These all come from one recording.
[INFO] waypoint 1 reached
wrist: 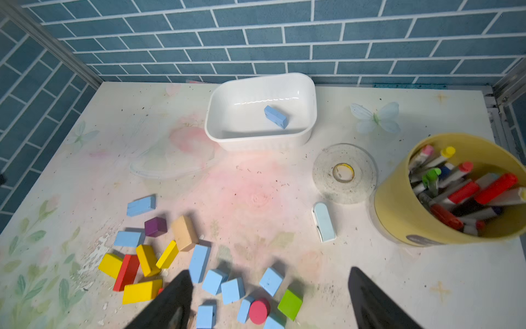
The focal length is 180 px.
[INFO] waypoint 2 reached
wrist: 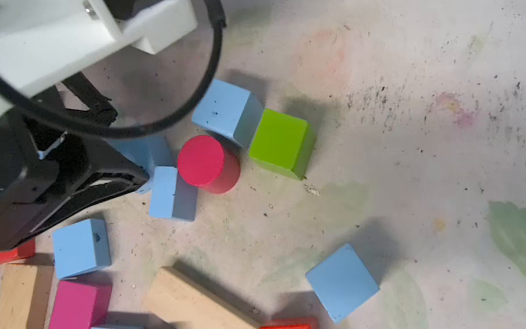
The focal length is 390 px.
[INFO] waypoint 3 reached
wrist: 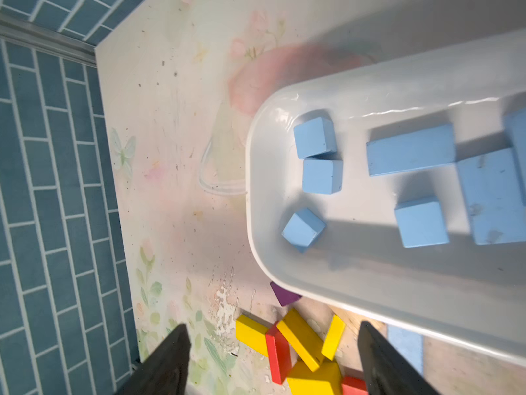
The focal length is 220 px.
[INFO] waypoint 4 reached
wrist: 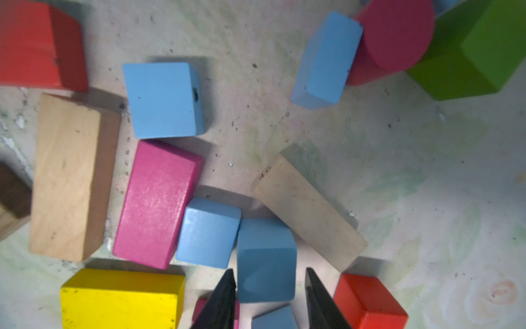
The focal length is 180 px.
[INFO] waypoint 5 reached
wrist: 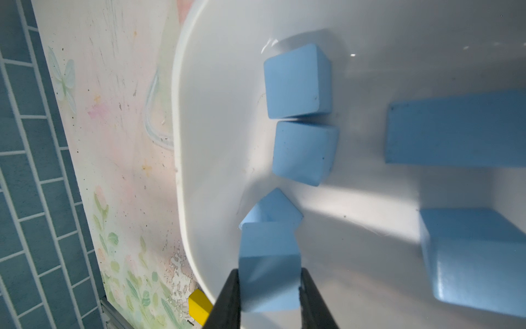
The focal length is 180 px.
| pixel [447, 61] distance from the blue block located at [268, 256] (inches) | 4.7 |
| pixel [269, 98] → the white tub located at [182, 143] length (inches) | 2.0 |
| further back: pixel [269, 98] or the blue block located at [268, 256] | pixel [269, 98] |
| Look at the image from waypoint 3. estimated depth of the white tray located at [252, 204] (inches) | 8.5 |
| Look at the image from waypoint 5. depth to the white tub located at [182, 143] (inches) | 3.8 |
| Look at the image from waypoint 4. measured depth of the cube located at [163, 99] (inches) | 3.2 |
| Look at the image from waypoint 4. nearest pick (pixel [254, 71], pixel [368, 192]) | pixel [254, 71] |
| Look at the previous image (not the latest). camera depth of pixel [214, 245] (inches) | 3.9 |
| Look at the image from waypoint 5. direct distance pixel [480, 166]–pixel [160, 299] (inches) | 16.1 |
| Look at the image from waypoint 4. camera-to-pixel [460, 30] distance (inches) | 3.2 |
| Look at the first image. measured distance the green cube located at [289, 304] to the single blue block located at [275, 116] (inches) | 14.0 |
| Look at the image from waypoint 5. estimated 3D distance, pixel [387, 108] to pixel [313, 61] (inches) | 2.0 |
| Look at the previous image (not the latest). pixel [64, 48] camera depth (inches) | 3.1 |
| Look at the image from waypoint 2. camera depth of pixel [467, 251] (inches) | 8.8 |
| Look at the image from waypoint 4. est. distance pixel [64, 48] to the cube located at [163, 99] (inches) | 1.7 |
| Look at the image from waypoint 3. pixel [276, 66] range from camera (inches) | 10.2 |
